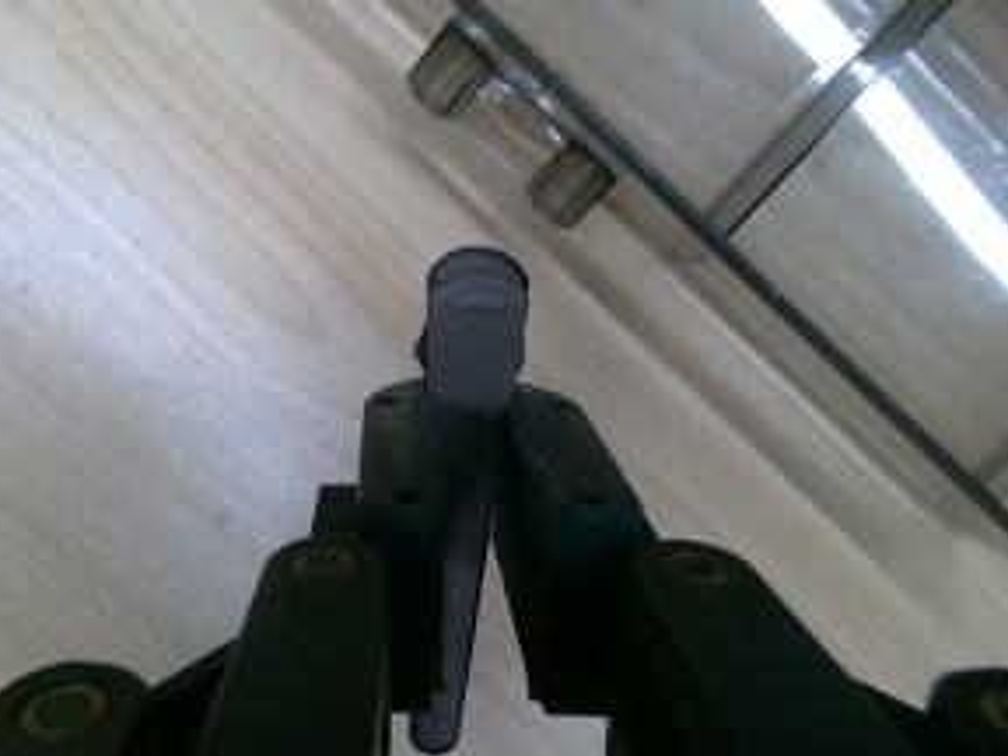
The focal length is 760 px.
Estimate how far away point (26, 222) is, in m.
0.137
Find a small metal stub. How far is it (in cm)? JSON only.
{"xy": [449, 75], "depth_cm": 11.2}
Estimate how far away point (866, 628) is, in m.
0.149
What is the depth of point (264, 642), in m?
0.060
